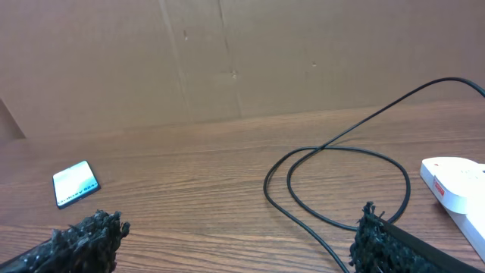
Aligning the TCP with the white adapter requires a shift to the right.
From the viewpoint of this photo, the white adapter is 26.9 centimetres away.
